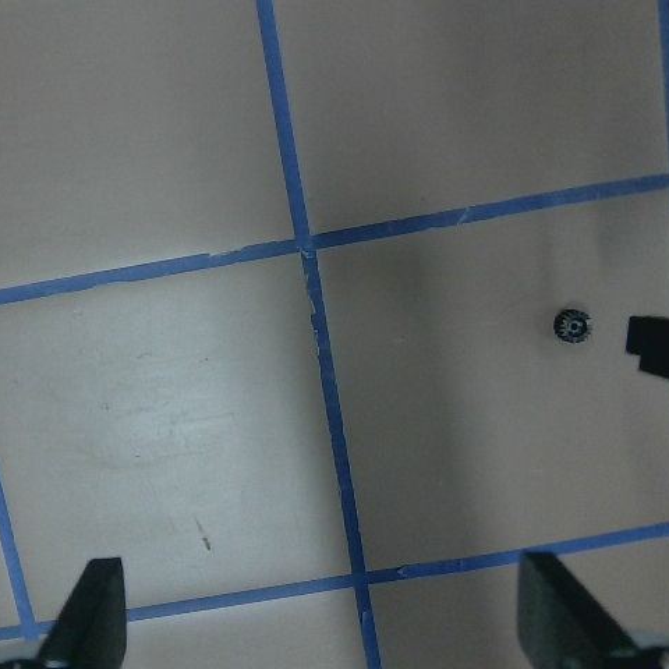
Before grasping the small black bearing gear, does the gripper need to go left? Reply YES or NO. NO
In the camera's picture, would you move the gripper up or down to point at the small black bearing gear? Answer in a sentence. The gripper, to aim squarely at the small black bearing gear, must move in the image up.
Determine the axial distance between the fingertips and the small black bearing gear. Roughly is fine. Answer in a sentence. The forward offset of the small black bearing gear from the gripper's fingertips along the gripper's pointing direction is 11 in.
